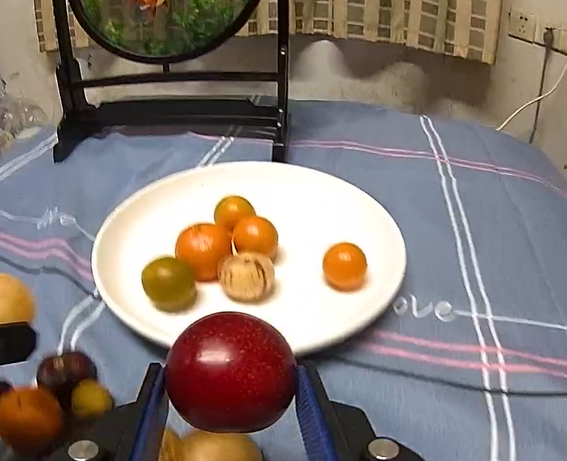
[request] Which one is less deep in the scene, the surface at column 323, row 290 or the surface at column 152, row 422?
[reply] The surface at column 152, row 422.
[request] From the camera's point of view, is the surface at column 275, row 275 or the surface at column 495, row 163 farther away?
[reply] The surface at column 495, row 163.
[request] What's the camera depth reading for the surface at column 288, row 394, in millimetres?
[reply] 107 mm.
[request] The surface at column 301, row 256 and the surface at column 304, row 0: which of them is farther from the lens?
[reply] The surface at column 304, row 0.
[request] How far are the surface at column 323, row 290 and the surface at column 152, row 422 from each other, in millimetres?
[reply] 233 mm.
[request] Let me check the distance from the surface at column 304, row 0 to the surface at column 275, row 275. Measure in millimetres.
[reply] 953 mm.
